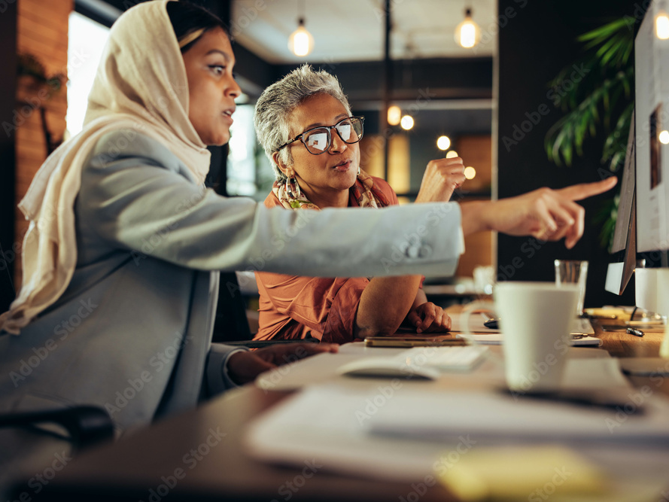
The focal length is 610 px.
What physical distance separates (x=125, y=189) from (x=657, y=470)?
714 mm

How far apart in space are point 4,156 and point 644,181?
372cm

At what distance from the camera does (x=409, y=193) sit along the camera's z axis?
6884 millimetres

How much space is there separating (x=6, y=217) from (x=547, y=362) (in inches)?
153

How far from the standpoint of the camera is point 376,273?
0.78 metres

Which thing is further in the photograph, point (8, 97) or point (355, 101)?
point (355, 101)

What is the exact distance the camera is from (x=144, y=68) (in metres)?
0.97

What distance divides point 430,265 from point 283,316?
2.82 ft

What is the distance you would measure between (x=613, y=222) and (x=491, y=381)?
218 cm

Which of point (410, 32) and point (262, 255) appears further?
point (410, 32)

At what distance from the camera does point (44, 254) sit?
85 cm

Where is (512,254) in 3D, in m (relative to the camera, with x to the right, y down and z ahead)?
(1.18, 0.02, 4.01)

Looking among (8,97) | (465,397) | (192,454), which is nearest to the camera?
(192,454)

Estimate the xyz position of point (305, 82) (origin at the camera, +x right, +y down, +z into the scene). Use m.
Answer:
(-0.08, -0.48, 1.74)

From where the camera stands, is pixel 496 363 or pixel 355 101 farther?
pixel 355 101

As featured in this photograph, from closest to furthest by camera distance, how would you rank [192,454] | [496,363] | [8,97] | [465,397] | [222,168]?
1. [192,454]
2. [465,397]
3. [496,363]
4. [8,97]
5. [222,168]

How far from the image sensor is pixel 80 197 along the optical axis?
2.86 feet

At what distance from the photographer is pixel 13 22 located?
148 inches

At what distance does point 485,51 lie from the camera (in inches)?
262

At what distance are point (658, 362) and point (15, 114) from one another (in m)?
3.94

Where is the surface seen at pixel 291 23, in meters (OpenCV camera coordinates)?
(-0.44, -2.34, 6.27)

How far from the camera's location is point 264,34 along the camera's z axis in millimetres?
6581

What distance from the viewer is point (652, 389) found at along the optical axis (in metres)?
0.59
